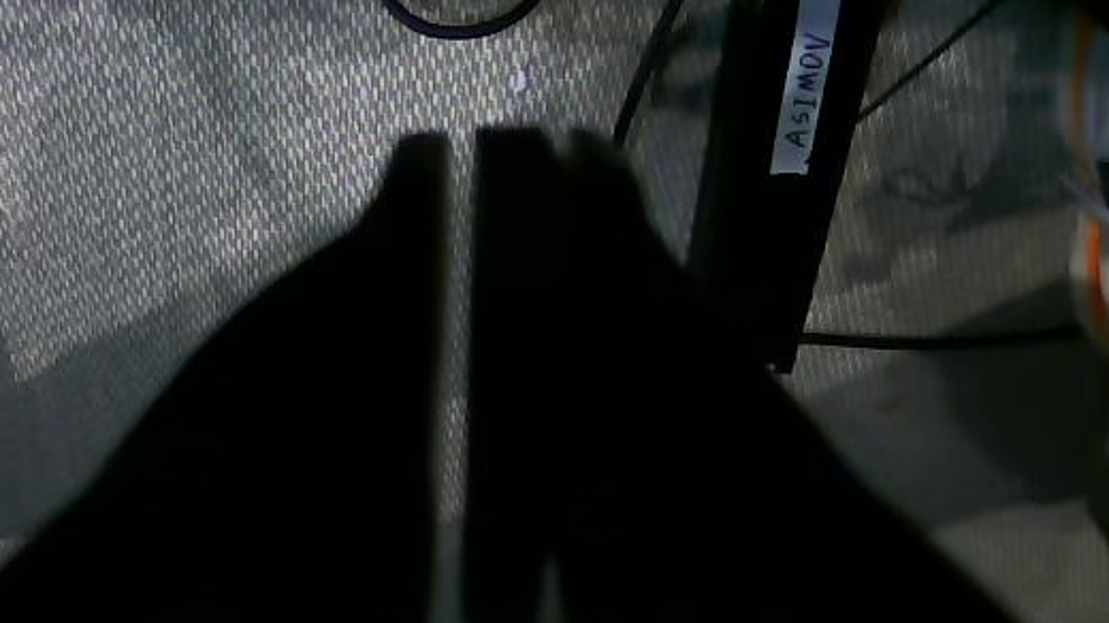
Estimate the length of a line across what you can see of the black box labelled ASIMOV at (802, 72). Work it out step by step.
Physical span ≈ 8.0 cm
Edges: (721, 55), (867, 87)
Span in the image = sqrt((867 - 721)^2 + (87 - 55)^2) = 149 px
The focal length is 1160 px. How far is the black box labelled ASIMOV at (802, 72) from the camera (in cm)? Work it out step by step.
Distance from the camera = focal length * physical span / span in the image = 1160 * 8.0 / 149 = 62.3 cm
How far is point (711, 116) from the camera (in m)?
0.695
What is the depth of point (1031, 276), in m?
0.769
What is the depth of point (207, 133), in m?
0.713
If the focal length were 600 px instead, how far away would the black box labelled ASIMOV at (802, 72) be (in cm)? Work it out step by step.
Distance from the camera = focal length * physical span / span in the image = 600 * 8.0 / 149 = 32.2 cm
